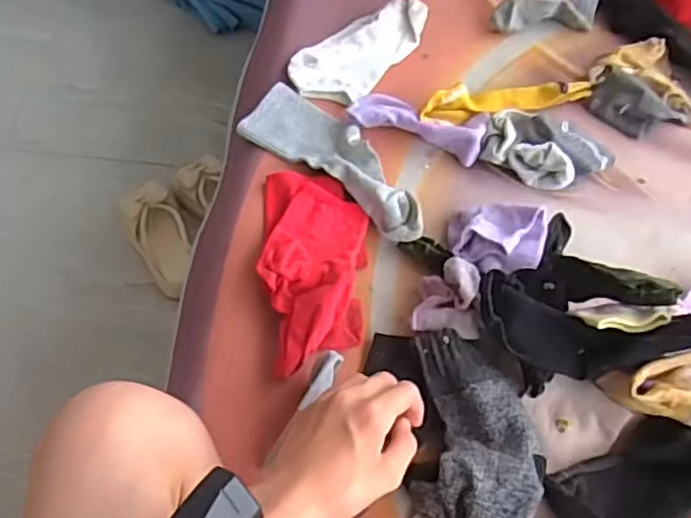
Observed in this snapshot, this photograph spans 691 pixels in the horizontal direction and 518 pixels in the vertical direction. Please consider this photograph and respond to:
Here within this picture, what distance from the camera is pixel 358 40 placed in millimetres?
748

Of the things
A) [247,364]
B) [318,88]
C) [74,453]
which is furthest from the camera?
[318,88]

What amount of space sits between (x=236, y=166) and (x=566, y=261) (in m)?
0.345

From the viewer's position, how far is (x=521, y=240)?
59.0cm

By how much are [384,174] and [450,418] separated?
0.257 meters

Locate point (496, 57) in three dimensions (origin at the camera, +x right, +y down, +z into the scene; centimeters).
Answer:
(16.8, -22.5, 75.1)

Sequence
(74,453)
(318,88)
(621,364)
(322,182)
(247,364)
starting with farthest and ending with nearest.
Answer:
(318,88) > (322,182) > (247,364) > (621,364) > (74,453)

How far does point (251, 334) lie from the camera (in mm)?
581

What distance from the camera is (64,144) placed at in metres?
1.319

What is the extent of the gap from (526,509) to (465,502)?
41 millimetres

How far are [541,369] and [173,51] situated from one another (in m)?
1.186

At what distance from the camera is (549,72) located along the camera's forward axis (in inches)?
29.16

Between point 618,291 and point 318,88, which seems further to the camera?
point 318,88

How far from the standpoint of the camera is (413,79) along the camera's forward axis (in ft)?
2.403

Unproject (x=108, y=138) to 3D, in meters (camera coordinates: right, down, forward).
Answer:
(-0.484, -0.247, 1.354)

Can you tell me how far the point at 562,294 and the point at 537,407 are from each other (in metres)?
0.094

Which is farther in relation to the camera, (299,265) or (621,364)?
(299,265)

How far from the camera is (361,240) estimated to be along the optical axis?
23.94 inches

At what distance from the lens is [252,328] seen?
58.3 centimetres

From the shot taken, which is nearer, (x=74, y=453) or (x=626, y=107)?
(x=74, y=453)

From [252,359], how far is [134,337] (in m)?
0.615

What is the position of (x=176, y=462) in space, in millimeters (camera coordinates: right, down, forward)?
(-105, 126, 409)

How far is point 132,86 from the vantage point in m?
1.407
